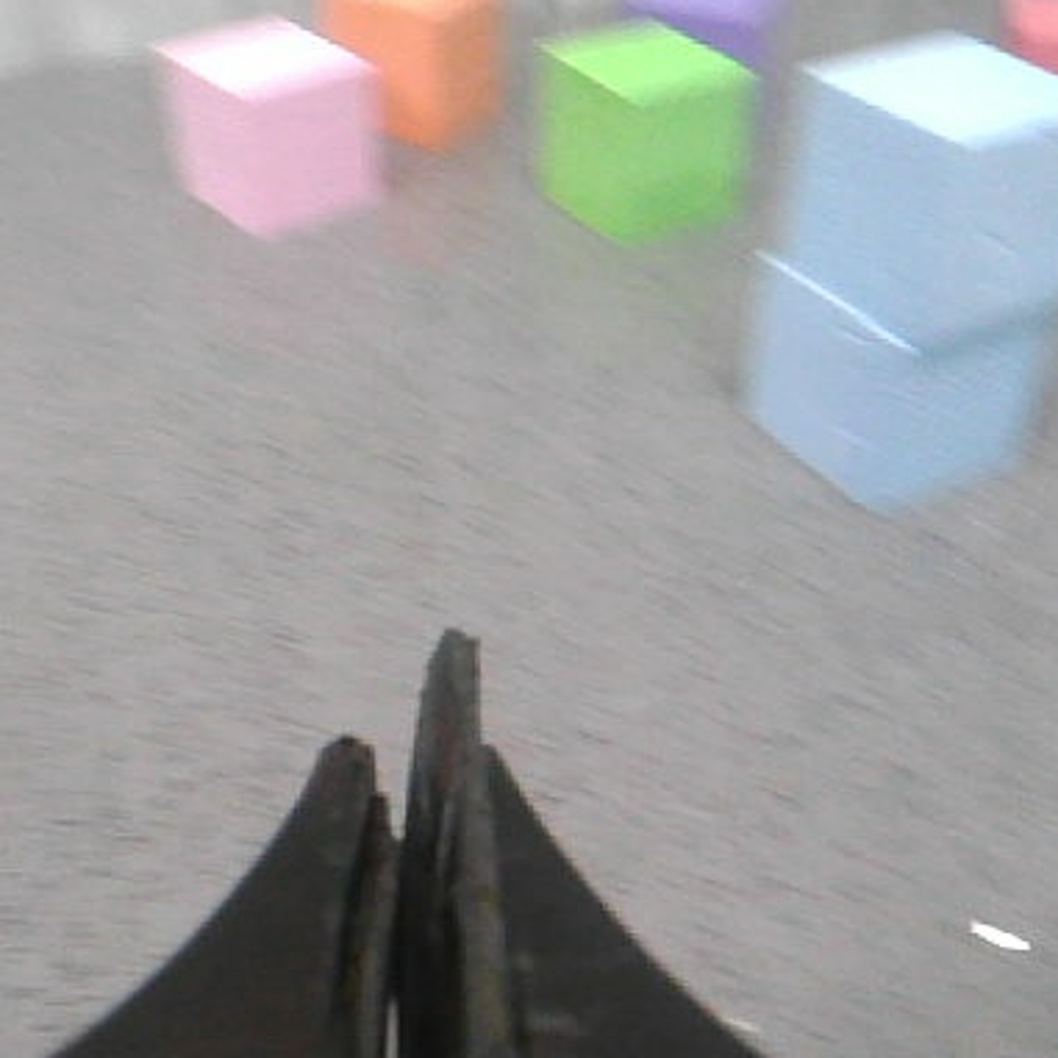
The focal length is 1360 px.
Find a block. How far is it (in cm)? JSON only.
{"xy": [270, 106], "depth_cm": 54.2}
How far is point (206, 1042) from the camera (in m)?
0.071
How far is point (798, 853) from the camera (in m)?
0.320
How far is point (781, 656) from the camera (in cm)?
37.2
